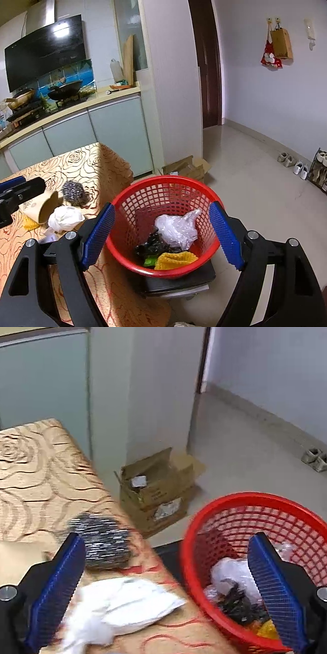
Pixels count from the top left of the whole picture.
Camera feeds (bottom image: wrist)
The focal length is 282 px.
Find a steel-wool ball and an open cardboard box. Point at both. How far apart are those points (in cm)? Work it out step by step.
Steel-wool ball: at (99, 541), depth ≈ 21.7 cm
Open cardboard box: at (156, 484), depth ≈ 99.0 cm
Gap in the image plane ≈ 2.3 cm
Depth gap = 99.0 - 21.7 = 77.3 cm
Straight-line distance = √(gap in the image plane² + depth gap²) = √(2.3² + 77.3²) = 77.3 cm
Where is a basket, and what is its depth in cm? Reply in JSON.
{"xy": [256, 500], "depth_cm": 35.0}
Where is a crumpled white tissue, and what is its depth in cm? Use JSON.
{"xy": [119, 609], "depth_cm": 18.4}
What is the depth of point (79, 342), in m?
0.934
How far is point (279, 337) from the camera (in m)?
1.748
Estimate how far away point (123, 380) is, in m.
0.889
